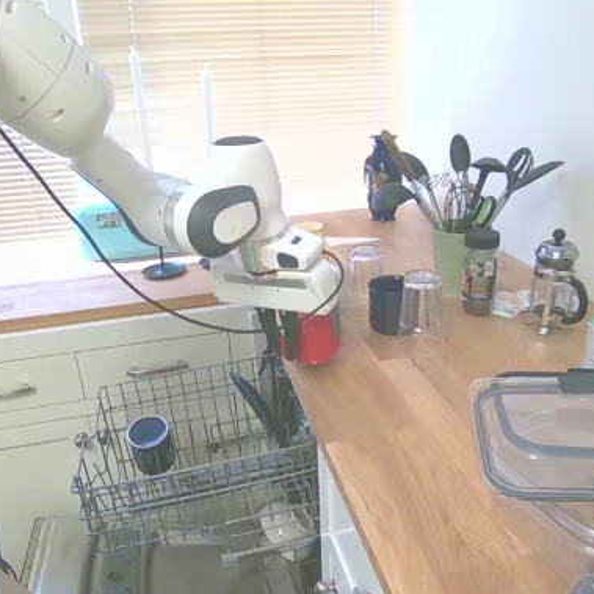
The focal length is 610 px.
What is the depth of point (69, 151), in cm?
62.7
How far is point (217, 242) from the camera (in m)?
0.76
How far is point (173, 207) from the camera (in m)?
0.76
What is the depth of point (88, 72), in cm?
59.2
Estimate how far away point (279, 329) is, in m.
0.95
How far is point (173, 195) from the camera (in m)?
0.77
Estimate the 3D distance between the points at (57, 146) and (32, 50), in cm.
9.6
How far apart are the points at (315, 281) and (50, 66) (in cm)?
42.1
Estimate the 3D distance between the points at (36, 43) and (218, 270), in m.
0.43
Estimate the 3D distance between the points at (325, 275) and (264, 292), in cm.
10.6
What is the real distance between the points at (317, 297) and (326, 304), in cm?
1.7
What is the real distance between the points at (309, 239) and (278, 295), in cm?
9.9
